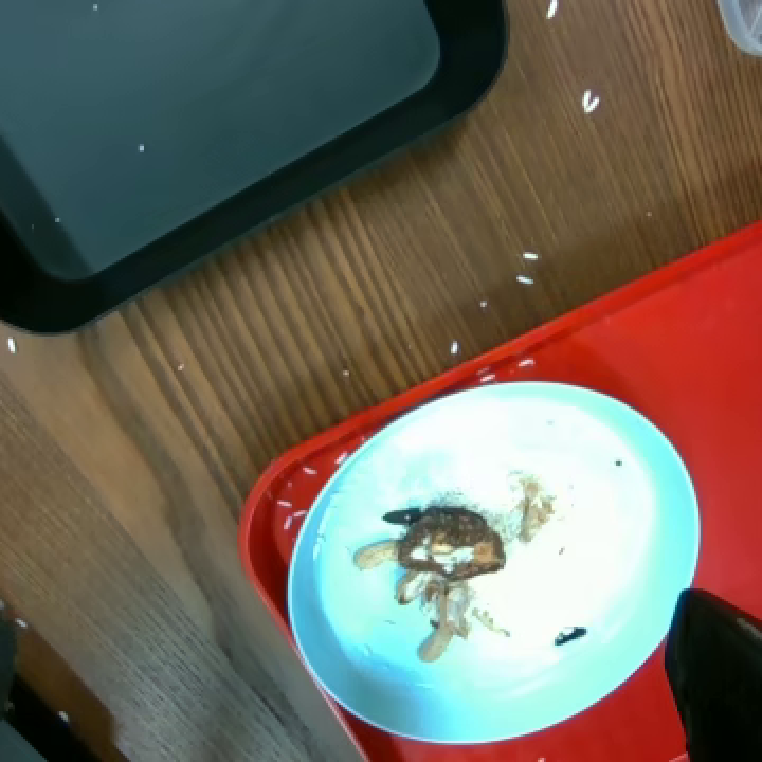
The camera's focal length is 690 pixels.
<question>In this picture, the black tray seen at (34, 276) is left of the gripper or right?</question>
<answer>Left.</answer>
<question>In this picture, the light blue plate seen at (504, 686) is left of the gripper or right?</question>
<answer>Right.</answer>
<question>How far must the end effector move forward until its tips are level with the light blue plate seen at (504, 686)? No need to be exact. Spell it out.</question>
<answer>Seventeen centimetres.</answer>
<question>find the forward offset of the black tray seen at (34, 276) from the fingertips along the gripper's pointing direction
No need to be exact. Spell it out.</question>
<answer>Seventeen centimetres.</answer>
